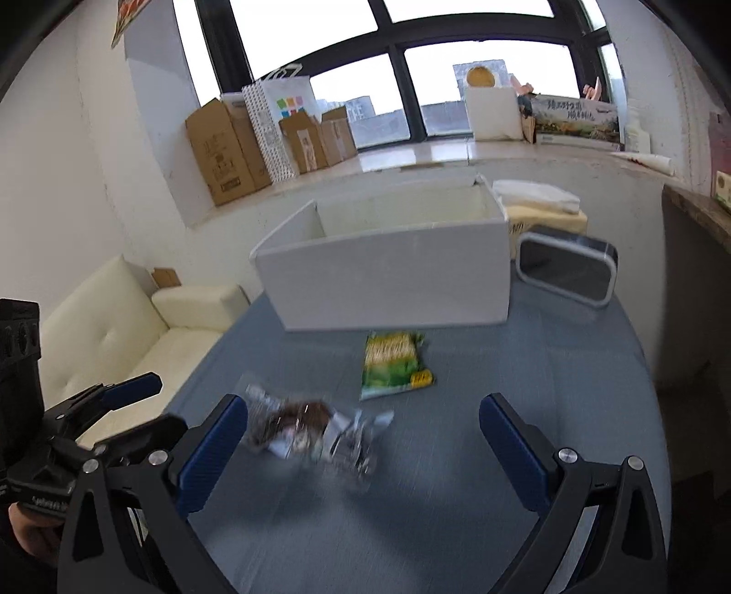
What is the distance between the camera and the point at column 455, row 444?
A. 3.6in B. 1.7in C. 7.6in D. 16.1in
C.
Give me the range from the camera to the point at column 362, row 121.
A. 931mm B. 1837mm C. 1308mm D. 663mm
A.
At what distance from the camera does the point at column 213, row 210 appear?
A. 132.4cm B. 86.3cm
B.
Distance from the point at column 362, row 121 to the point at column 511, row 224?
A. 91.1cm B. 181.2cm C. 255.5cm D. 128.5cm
A.
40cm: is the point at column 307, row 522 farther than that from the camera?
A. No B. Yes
A.
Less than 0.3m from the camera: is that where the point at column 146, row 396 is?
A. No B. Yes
B.
